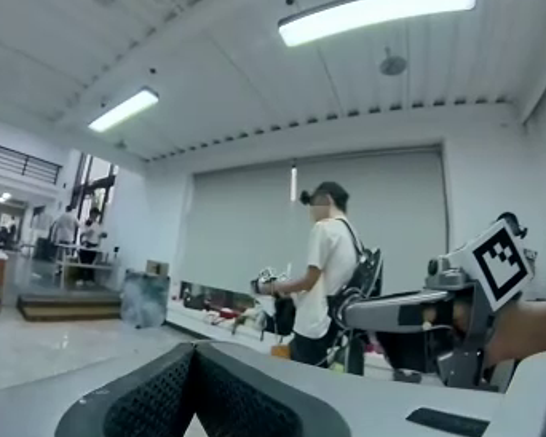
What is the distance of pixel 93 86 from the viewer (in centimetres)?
192.9

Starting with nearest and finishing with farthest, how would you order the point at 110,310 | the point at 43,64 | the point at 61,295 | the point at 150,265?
1. the point at 43,64
2. the point at 61,295
3. the point at 110,310
4. the point at 150,265

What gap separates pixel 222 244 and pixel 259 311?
1.15 m

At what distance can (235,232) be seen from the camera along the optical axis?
346.3 cm

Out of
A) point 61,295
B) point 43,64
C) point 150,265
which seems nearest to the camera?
point 43,64

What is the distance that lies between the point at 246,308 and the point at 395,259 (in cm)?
189.5

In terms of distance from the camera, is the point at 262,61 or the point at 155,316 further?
the point at 155,316

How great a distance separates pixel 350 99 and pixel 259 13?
1400 millimetres

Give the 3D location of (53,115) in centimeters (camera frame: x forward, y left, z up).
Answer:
(230.6, 293.2, 155.2)

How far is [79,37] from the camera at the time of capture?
1.36m

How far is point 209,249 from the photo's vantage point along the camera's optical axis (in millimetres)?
3523

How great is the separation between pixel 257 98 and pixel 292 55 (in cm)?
69.9

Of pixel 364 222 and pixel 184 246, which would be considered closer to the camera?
pixel 364 222

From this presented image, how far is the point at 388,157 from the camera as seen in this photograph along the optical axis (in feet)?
9.60

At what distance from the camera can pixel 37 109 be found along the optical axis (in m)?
2.08

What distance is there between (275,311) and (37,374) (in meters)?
2.42

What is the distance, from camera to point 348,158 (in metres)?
3.10

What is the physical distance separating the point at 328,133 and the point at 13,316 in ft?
15.01

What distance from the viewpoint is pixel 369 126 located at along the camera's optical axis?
2.81 m

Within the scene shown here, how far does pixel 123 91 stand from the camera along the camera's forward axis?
219.0 centimetres

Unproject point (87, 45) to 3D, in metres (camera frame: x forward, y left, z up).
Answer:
(1.469, 1.520, 1.637)

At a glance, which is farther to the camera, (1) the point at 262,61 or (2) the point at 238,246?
(2) the point at 238,246

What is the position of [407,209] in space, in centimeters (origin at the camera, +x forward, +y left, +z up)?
(275.4, -151.8, 10.2)
